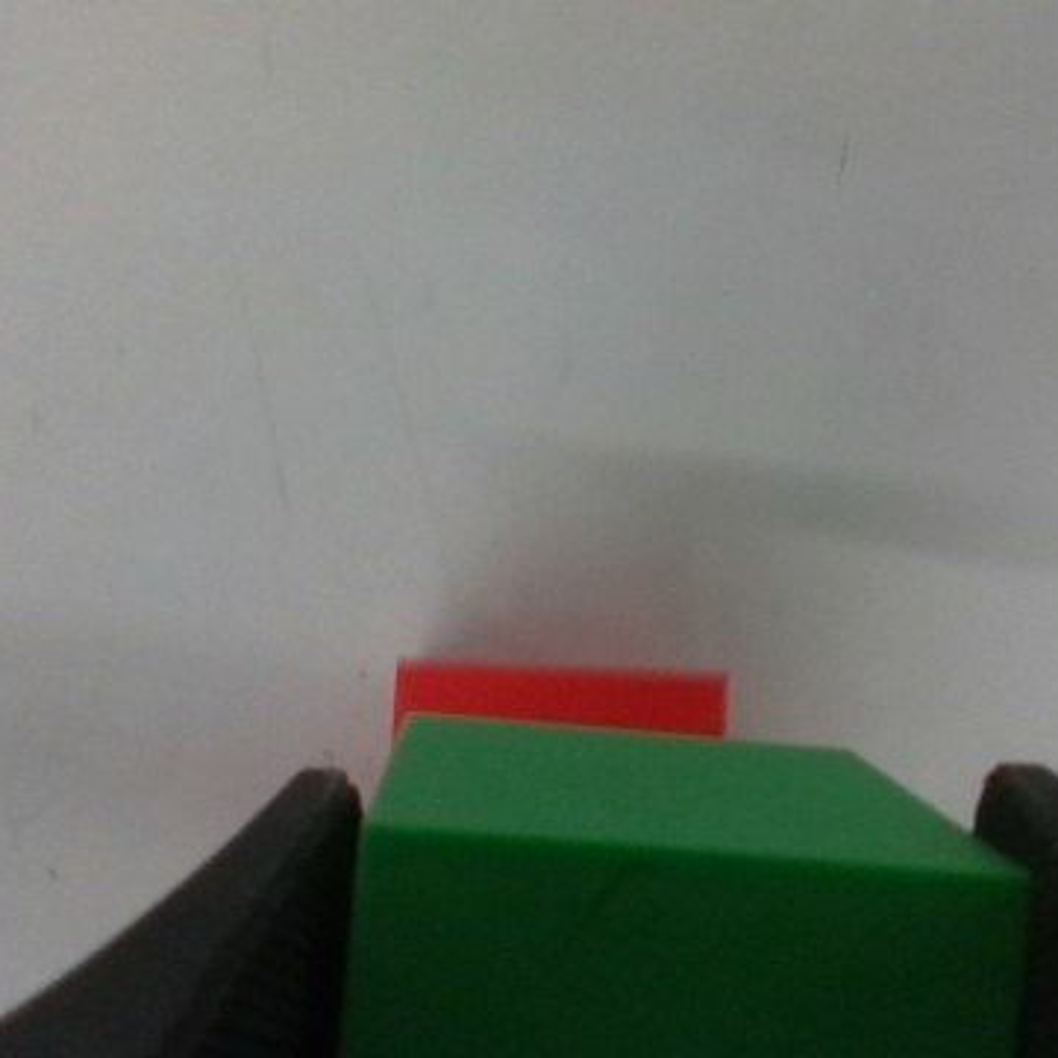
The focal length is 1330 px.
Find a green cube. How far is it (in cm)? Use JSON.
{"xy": [689, 912], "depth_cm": 10.2}
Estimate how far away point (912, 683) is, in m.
0.25
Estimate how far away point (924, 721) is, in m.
0.25
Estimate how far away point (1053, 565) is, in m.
0.26
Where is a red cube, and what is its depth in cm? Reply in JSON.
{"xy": [559, 700], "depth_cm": 23.5}
